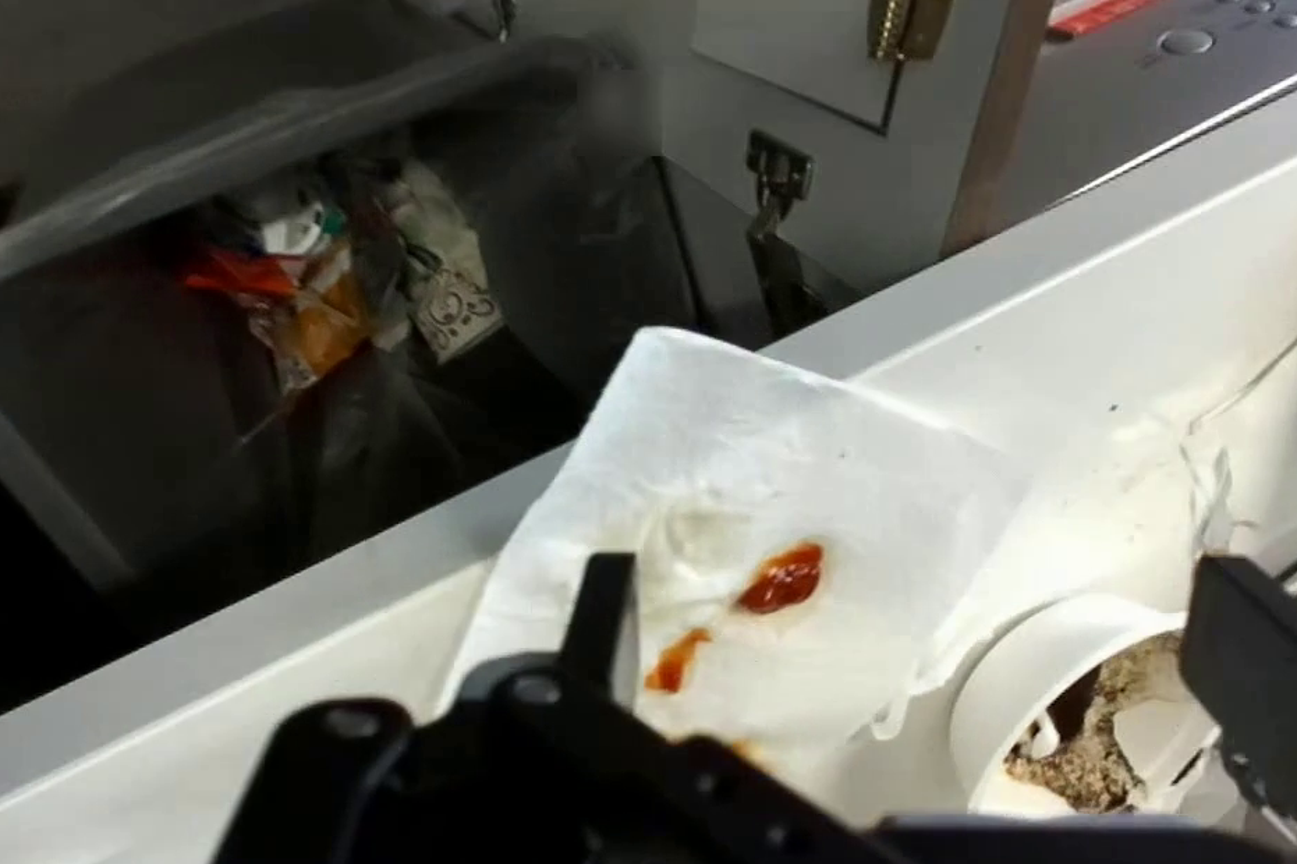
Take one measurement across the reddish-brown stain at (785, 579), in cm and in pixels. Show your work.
Actual span ≈ 3.5 cm
Edges: (738, 604), (821, 562)
Span in the image = √((821 - 738)² + (604 - 562)²) = 93 px
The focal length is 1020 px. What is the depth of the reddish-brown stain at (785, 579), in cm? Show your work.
Distance = focal length · actual span / span in the image = 1020 · 3.5 / 93 = 38.4 cm
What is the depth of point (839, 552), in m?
0.382
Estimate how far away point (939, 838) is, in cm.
9.5
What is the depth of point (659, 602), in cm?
35.6
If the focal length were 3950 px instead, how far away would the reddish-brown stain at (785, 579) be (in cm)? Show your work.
Distance = focal length · actual span / span in the image = 3950 · 3.5 / 93 = 148.7 cm
